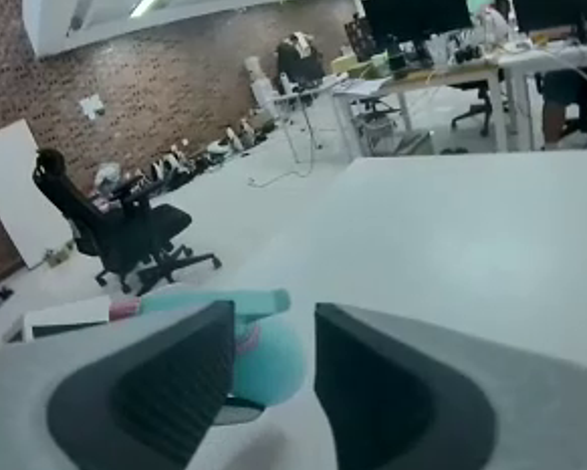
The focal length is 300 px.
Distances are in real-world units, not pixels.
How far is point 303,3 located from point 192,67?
7.750 ft

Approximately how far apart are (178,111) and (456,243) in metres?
4.884

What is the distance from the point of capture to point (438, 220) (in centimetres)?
49.4

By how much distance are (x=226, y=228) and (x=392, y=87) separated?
1.642 m

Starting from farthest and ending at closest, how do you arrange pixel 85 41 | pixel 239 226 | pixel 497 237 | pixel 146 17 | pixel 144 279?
pixel 146 17 → pixel 85 41 → pixel 239 226 → pixel 144 279 → pixel 497 237

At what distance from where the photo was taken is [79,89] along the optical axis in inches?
129.23

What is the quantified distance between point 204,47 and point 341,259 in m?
5.340

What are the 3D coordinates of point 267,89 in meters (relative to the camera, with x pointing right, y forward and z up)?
(-0.477, 5.186, 2.677)

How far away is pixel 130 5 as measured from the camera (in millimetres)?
3176

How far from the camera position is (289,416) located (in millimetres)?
327

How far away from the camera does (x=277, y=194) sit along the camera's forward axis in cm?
264.2

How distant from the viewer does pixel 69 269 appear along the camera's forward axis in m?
2.843

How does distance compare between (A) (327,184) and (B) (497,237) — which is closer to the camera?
(B) (497,237)

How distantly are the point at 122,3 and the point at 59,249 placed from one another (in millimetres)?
3471

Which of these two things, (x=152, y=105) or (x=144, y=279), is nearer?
(x=144, y=279)

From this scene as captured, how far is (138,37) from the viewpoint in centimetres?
363.8

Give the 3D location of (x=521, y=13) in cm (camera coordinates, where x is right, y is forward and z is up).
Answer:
(111.4, 99.7, 95.6)

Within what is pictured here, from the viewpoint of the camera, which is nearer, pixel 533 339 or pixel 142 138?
pixel 533 339

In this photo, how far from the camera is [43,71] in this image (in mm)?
2882

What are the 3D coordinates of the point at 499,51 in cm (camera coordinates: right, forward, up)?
(110.0, 122.5, 87.8)

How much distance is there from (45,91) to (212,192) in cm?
274.2

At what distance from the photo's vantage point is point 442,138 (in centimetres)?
239.8

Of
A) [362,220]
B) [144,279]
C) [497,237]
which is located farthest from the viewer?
[144,279]
